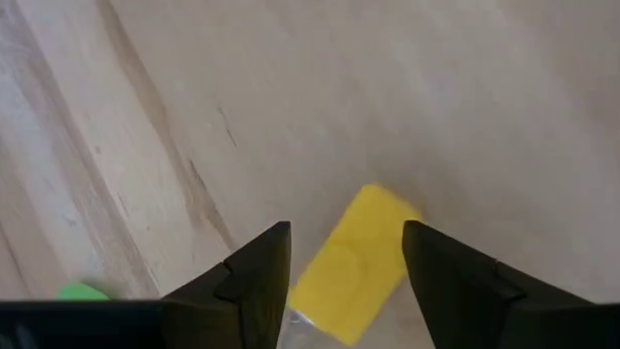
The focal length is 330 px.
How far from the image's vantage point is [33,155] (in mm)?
164

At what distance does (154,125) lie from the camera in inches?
5.68

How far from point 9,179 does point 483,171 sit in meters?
0.223

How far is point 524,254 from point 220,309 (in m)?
0.108

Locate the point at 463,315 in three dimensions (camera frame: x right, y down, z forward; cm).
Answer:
(3.4, 3.1, 7.0)

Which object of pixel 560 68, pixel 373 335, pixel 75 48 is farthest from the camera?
pixel 75 48

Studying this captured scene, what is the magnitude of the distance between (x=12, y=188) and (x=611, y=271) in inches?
10.30

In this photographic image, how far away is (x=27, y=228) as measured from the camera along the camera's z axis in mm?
167

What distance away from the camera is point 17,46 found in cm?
16.3

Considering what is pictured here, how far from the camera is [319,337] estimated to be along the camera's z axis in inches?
5.19

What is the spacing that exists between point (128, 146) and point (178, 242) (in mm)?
49

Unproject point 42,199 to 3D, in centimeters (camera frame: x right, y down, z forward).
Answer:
(-13.4, 1.3, 16.4)

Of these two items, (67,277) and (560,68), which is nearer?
(560,68)

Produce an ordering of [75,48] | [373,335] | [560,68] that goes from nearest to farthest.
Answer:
[560,68] → [373,335] → [75,48]

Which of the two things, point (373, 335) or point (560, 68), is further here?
point (373, 335)

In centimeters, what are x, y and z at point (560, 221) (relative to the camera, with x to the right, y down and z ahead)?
(8.5, 1.6, 10.8)

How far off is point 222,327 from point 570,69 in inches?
4.98

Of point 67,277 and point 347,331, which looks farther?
point 67,277

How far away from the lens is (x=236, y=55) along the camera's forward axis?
0.132m

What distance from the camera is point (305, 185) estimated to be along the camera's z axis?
128 mm

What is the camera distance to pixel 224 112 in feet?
0.444

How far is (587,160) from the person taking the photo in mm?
105
